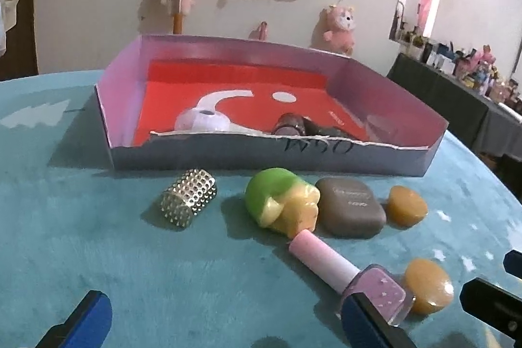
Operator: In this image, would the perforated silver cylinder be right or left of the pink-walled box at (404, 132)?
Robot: left
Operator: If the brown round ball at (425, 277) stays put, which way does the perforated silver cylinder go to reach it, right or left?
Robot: right
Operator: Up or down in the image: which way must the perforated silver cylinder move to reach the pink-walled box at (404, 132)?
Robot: up
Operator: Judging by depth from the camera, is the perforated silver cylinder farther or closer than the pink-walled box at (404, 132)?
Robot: closer
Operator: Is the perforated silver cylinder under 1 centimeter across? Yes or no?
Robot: No
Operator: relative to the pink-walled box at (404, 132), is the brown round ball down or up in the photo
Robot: down
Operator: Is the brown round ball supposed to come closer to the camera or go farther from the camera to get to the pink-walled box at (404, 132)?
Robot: farther
